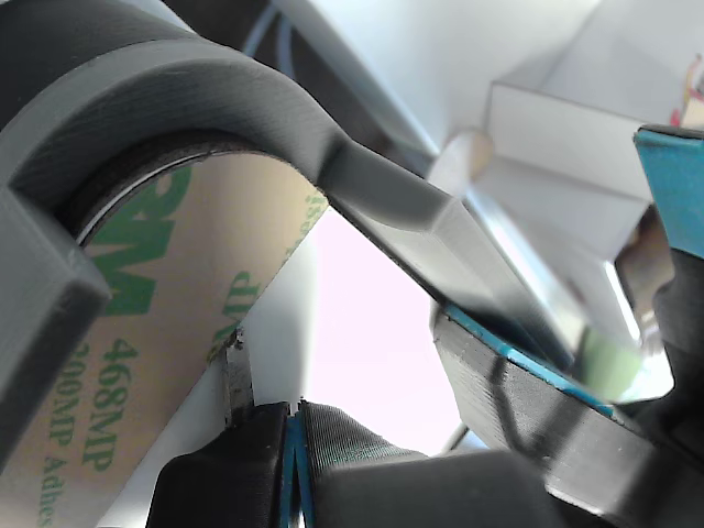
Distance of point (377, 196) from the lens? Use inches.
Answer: roughly 4.4 in
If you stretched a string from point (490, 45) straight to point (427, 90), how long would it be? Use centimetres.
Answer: roughly 3.7 cm
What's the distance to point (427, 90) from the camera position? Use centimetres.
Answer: roughly 27.5 cm
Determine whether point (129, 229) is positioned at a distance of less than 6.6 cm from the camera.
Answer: nope
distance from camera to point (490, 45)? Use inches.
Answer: roughly 11.3 in
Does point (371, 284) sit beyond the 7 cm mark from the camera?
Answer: yep
